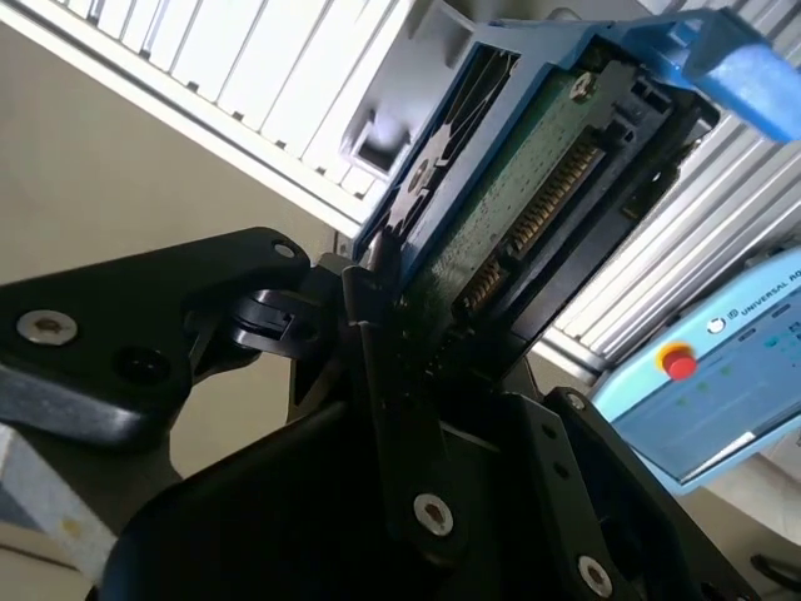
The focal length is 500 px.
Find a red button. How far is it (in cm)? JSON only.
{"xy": [680, 363], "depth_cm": 47.4}
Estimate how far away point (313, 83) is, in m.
0.398
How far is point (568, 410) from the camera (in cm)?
11.6
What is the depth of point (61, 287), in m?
0.074
